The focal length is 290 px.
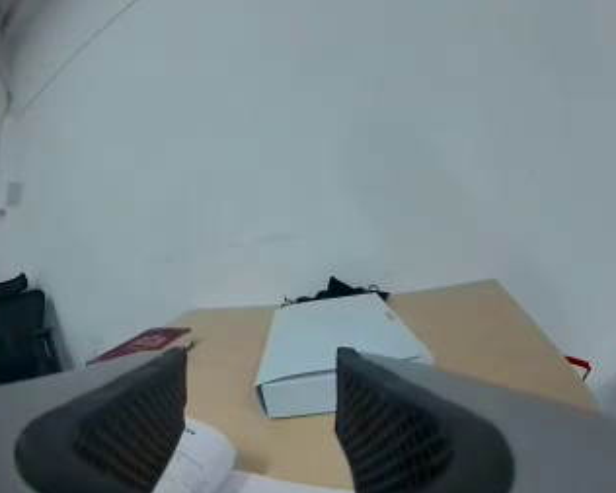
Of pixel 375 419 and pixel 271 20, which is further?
pixel 271 20

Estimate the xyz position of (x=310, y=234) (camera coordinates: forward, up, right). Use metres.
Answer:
(0.857, 0.033, 0.009)

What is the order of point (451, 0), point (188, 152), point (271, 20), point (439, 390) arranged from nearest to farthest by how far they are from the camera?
point (439, 390) → point (451, 0) → point (271, 20) → point (188, 152)

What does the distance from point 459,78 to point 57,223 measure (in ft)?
6.136

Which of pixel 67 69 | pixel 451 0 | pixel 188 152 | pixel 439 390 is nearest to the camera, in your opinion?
pixel 439 390

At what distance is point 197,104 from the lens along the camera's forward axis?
0.870 metres

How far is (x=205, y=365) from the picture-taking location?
597mm

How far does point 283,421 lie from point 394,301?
46.8cm

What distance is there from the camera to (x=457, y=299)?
0.684 metres

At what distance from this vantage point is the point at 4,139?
1244 mm

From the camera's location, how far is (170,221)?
996 mm

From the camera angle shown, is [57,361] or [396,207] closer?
[396,207]

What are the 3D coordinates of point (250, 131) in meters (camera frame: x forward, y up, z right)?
(0.840, 0.351, -0.171)

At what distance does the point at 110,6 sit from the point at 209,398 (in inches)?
63.01

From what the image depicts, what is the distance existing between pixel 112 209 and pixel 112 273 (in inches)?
11.84

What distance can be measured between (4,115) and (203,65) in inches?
69.28

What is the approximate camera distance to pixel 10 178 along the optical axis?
4.270 ft

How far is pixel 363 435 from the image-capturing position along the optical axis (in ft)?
0.330

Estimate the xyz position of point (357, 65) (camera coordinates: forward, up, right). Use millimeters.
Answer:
(716, 489, 150)

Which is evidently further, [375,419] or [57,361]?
[57,361]

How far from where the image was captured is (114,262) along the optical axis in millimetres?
1140

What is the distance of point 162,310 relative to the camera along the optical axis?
109.8cm

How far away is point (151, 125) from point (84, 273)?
2.825ft
